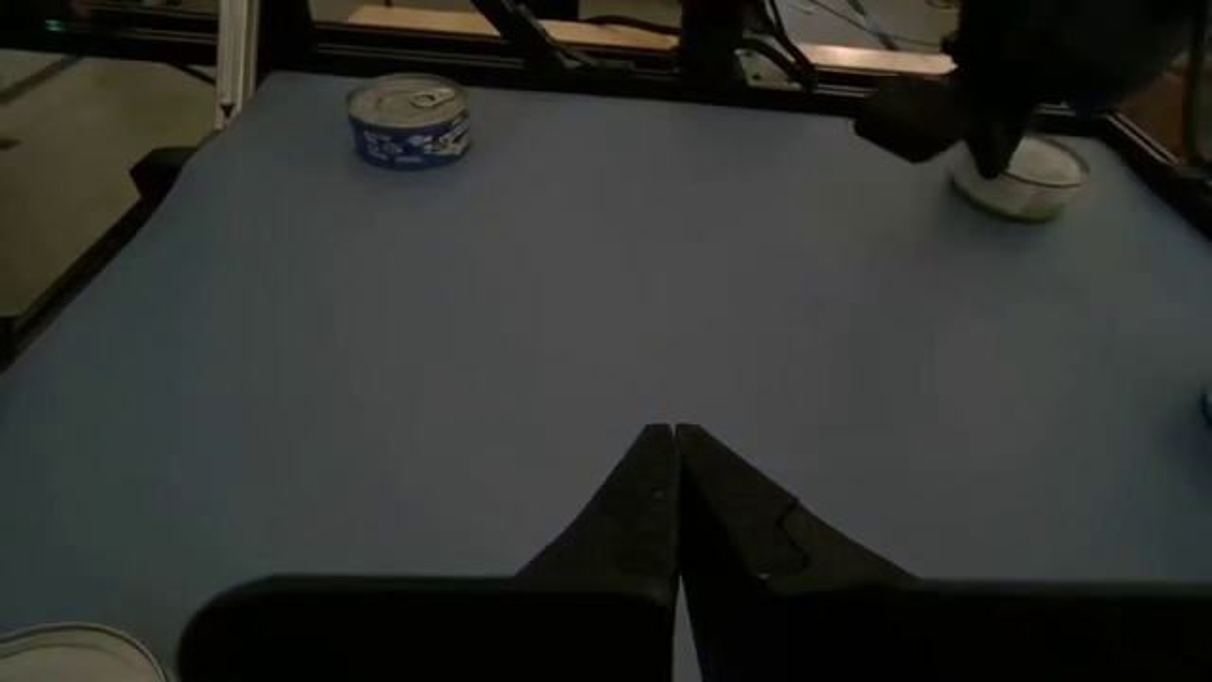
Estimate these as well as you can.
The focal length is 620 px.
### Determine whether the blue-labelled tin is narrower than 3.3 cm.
no

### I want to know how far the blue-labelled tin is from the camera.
about 41.6 cm

